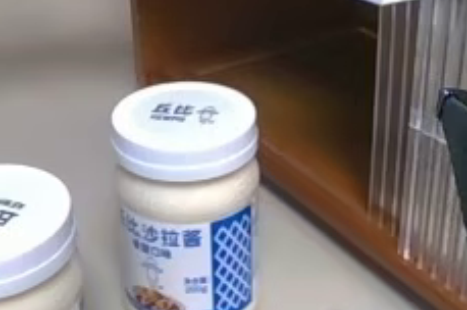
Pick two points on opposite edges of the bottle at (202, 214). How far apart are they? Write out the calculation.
Physical size ≈ 4.9 cm
Opposite edges: (121, 214), (255, 214)
Size in pixels = 255 − 121 = 134 px
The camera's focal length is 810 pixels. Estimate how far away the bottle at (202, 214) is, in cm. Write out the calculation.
Depth = focal length × physical size / size in pixels = 810 × 4.9 / 134 = 29.6 cm
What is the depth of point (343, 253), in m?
0.352
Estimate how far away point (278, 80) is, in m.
0.457
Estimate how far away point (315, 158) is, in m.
0.376
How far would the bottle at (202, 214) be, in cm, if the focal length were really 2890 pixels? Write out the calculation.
Depth = focal length × physical size / size in pixels = 2890 × 4.9 / 134 = 105.7 cm
